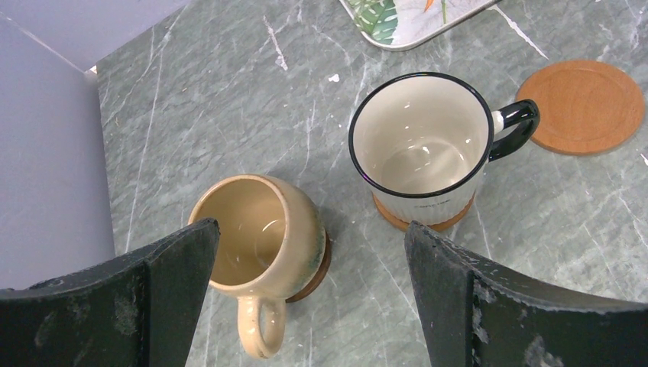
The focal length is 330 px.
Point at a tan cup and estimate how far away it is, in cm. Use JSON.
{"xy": [273, 235], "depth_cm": 32.1}
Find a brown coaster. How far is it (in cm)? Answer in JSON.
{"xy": [586, 95], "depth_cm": 27.8}
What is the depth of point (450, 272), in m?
0.096
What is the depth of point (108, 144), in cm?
45.4
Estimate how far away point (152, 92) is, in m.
0.460
